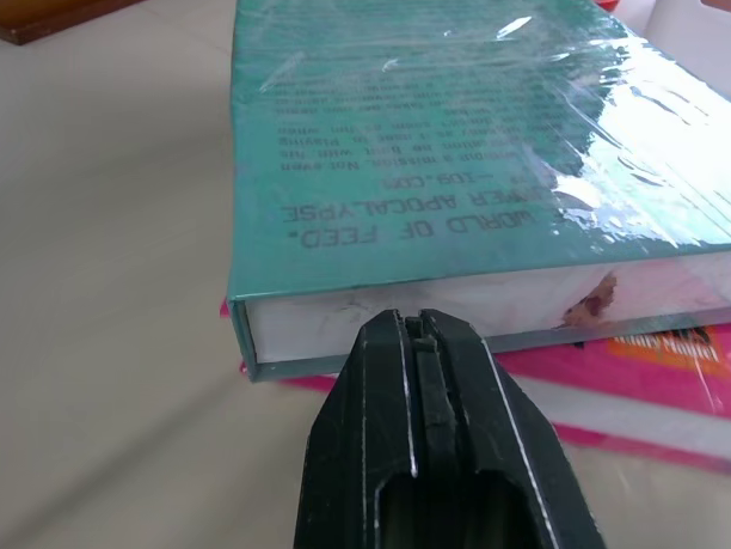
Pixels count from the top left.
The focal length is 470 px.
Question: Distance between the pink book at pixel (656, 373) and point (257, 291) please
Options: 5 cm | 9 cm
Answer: 9 cm

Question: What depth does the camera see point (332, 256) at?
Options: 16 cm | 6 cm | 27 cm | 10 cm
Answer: 10 cm

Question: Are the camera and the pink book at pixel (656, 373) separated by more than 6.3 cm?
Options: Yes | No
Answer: Yes

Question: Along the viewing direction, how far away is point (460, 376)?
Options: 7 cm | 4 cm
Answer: 7 cm

